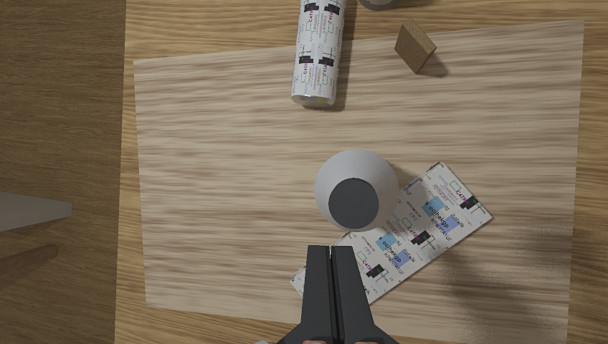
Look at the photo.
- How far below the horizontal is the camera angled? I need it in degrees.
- 78 deg
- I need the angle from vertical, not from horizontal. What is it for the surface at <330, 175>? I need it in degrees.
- 28 deg
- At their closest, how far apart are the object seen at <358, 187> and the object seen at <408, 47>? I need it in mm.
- 107 mm
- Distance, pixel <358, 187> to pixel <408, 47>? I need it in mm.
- 208 mm
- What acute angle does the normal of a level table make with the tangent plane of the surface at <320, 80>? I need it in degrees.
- 66 deg
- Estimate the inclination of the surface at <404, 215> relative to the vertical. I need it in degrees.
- 90 deg
